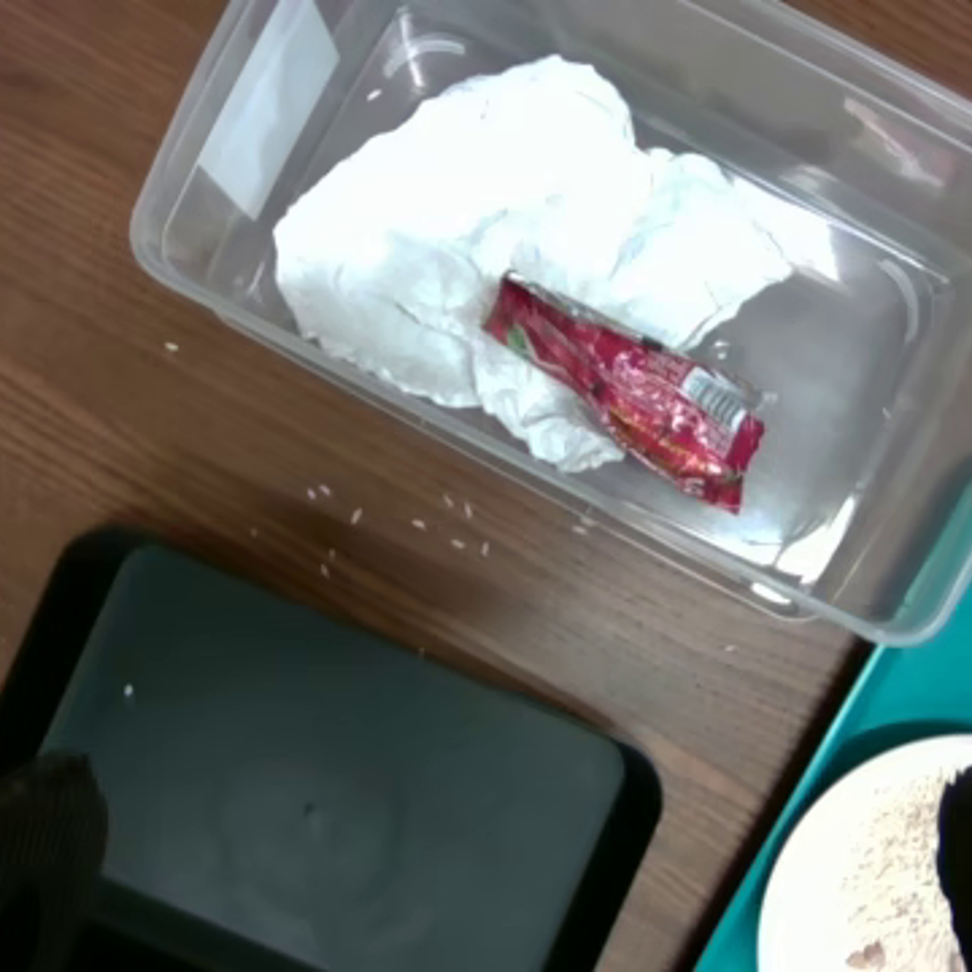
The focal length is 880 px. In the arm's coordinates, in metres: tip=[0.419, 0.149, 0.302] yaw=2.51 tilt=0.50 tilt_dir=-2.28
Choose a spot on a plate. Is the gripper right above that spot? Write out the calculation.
Plate: pixel (797, 922)
Going straight down, the gripper lands at: (496, 592)
Error right in the image: about 0.137 m
Error up in the image: about -0.145 m
Image right, in the arm's axes = (cos(yaw), sin(yaw)) = (cos(2.51), sin(2.51)) = (-0.807, 0.590)
Image up, in the arm's axes = (-sin(yaw), cos(yaw)) = (-0.590, -0.807)
Move = error right * image right + error up * image up = 0.137 * (-0.807, 0.590) + (-0.145) * (-0.590, -0.807) = (-0.025, 0.198) m
Goal = tip + move = (0.419, 0.149) + (-0.025, 0.198) = (0.394, 0.347) m
Distance to move = sqrt((-0.025)^2 + 0.198^2) = 0.200 m
Lined up (within 0.02 m)? 0.200 >= 0.02, so no
